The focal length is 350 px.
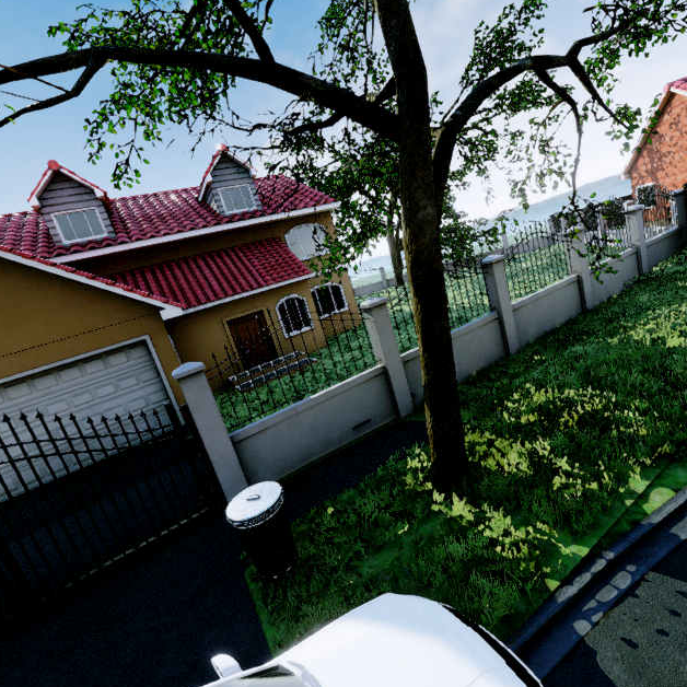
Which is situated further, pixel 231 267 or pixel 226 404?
pixel 231 267

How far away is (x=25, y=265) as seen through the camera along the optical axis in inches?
306

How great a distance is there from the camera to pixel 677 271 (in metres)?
11.6

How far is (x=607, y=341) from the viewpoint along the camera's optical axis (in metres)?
7.62

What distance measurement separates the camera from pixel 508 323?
8.89 m

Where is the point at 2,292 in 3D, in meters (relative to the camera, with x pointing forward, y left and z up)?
(7.62, 7.37, 1.10)

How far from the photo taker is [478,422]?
238 inches

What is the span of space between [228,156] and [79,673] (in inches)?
650

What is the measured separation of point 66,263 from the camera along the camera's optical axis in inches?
494

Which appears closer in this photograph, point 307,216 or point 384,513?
point 384,513

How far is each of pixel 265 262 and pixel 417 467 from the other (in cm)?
1186

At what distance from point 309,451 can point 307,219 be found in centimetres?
1336

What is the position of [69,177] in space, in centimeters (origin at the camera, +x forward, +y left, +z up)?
(1277, 994, 601)

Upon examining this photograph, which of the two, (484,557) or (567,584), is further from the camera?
(484,557)

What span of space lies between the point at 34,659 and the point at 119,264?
12.8 meters

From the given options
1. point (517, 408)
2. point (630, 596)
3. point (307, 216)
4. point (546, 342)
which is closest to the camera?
point (630, 596)

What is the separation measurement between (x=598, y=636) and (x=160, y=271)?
50.7ft

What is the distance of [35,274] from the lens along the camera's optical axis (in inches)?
310

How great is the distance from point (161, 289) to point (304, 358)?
6001 millimetres

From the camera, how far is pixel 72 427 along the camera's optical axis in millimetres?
8385

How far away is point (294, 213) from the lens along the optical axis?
637 inches

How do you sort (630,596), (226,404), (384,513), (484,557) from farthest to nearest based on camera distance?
(226,404), (384,513), (484,557), (630,596)

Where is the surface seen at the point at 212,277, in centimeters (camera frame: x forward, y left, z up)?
(1399, 521, 264)
